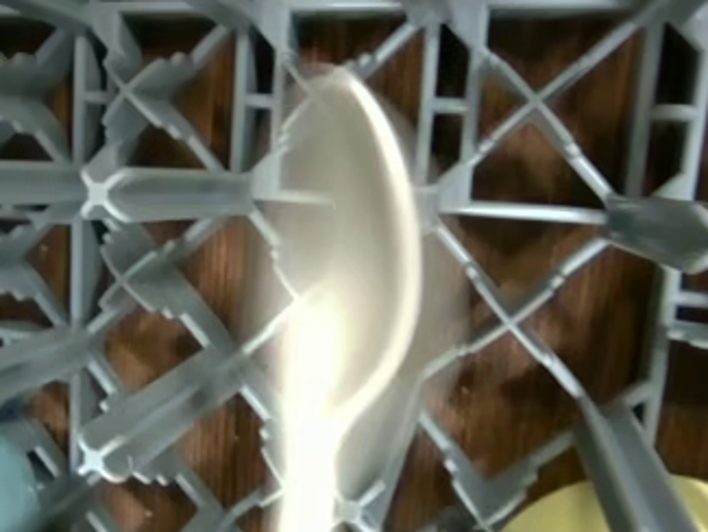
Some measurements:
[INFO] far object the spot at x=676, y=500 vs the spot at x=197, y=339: the spot at x=197, y=339
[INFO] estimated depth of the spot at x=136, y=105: 190 millimeters
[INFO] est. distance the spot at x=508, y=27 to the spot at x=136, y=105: 102 millimeters
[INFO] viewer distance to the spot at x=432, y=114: 195 millimeters
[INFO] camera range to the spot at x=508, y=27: 195 millimeters
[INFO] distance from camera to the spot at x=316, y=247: 201 millimeters
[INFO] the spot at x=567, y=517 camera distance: 173 millimeters
